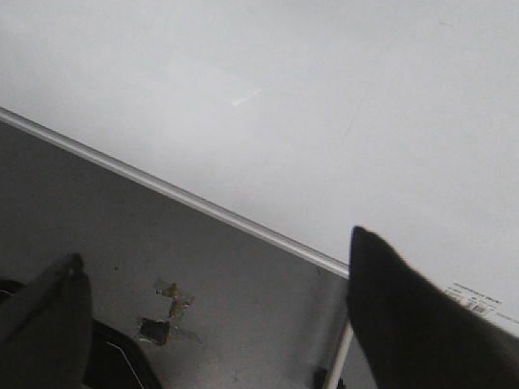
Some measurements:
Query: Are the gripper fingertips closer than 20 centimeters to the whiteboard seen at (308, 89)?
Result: No
